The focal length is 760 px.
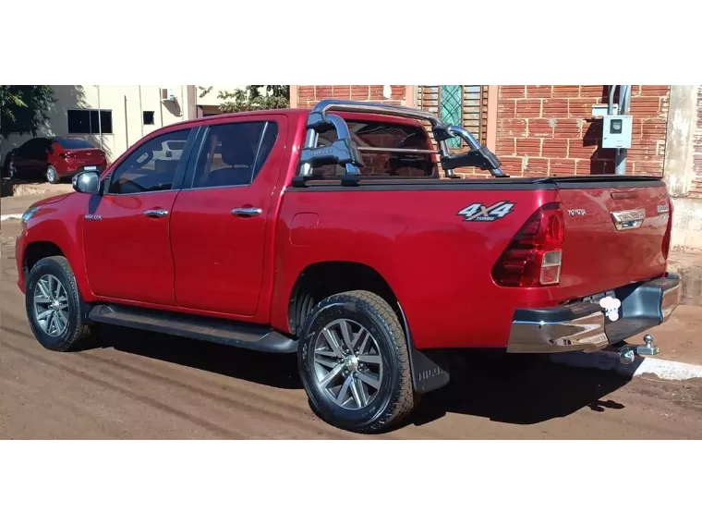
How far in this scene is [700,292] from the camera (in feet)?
25.8

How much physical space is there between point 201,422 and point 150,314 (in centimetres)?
137

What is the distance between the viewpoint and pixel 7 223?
50.8 ft

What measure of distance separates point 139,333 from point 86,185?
1.79 m

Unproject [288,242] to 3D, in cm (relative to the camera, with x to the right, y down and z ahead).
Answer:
(-40, -13, 484)

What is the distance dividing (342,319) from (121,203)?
238 cm

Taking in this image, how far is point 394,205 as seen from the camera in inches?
171

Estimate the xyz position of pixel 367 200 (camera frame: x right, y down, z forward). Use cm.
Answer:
(10, -37, 447)

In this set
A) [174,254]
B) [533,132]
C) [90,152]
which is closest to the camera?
[174,254]

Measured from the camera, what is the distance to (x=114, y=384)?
567cm

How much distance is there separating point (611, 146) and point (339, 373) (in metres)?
5.77

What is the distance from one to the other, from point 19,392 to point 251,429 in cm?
191

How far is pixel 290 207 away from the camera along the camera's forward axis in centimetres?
488

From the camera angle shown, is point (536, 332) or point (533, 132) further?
point (533, 132)

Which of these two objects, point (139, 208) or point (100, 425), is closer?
point (100, 425)

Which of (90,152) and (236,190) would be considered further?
(90,152)

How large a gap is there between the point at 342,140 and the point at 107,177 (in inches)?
93.5

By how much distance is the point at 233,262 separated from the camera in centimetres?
516

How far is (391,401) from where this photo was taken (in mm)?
4359

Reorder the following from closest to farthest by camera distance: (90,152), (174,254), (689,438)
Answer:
(689,438) < (174,254) < (90,152)

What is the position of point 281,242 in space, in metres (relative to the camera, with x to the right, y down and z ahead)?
(-0.45, -0.13, 4.88)

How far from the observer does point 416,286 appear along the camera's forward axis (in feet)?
13.9

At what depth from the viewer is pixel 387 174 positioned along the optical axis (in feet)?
18.6
